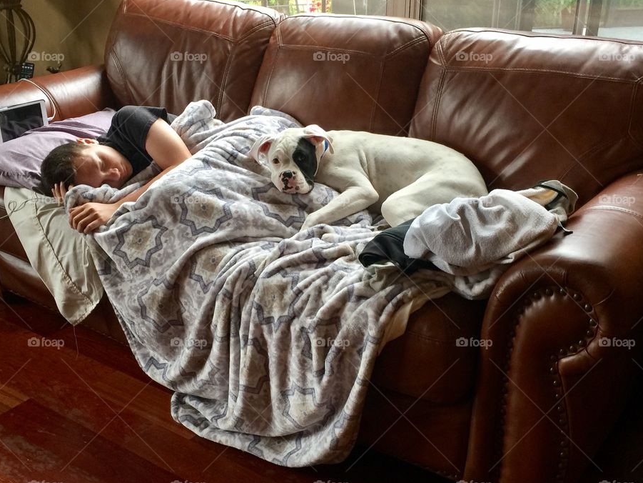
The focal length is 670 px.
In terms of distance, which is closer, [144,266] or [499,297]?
[499,297]

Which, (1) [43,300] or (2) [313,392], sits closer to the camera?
(2) [313,392]

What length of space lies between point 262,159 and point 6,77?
226cm

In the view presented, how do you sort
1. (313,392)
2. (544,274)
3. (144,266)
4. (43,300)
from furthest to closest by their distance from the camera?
(43,300) > (144,266) > (313,392) > (544,274)

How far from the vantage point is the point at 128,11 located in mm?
2744

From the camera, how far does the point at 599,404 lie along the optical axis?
141cm

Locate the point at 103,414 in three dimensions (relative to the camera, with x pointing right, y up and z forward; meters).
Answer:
(-0.60, -0.48, 1.83)

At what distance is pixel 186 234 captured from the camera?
1.80m

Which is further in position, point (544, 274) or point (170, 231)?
point (170, 231)

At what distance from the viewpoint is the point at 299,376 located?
1.55m

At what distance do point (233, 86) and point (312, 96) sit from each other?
0.38 meters

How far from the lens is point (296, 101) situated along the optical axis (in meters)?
2.29

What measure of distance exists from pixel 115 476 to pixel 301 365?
54 cm

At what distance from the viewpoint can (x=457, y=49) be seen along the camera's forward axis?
2.04 meters

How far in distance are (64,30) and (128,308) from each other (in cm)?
214

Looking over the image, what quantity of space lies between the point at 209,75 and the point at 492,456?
1.72 meters

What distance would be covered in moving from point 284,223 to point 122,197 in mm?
526

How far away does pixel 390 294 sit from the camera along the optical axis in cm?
145

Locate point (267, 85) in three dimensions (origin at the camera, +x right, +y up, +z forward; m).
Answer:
(-0.19, 0.56, 2.38)

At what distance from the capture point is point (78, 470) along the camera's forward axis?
1633mm

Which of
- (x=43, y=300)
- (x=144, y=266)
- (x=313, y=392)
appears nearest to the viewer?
(x=313, y=392)

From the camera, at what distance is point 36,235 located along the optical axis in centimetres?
203

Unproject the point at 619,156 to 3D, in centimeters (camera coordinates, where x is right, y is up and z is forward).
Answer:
(78, 22, 175)
